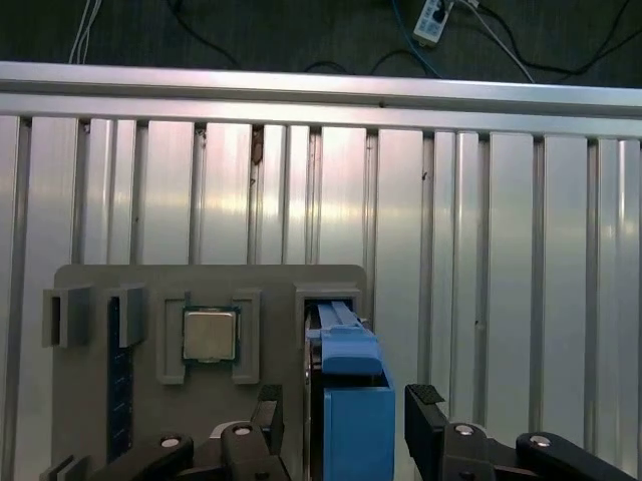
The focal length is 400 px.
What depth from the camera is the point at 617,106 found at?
0.283 m

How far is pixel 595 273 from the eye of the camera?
281 mm

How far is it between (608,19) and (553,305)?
1.335 m

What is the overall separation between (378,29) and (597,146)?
3.334ft

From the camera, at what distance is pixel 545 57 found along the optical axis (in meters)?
1.155

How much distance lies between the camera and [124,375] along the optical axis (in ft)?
0.819

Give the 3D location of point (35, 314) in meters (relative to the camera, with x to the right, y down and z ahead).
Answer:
(-0.192, 0.046, 0.266)

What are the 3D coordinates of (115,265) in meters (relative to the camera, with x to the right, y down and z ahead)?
(-0.135, 0.012, 0.263)

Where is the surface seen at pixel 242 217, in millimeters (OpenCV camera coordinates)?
(-53, -20, 273)

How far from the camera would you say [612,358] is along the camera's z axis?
0.910ft

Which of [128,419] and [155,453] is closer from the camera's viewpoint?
[155,453]

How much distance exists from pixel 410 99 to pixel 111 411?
28.1cm

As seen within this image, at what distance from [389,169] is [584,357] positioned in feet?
0.625

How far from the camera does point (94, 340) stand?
0.258 metres

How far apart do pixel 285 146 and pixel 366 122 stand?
0.194 ft

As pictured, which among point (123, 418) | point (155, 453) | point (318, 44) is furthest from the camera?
point (318, 44)

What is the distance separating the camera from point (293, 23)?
3.703ft

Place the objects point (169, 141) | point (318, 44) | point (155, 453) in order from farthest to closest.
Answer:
point (318, 44) → point (169, 141) → point (155, 453)

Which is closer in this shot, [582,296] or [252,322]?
[252,322]

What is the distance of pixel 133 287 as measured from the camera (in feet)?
0.821

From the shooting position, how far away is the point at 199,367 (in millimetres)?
259

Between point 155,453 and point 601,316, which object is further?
point 601,316

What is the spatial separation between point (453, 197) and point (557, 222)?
0.076 metres
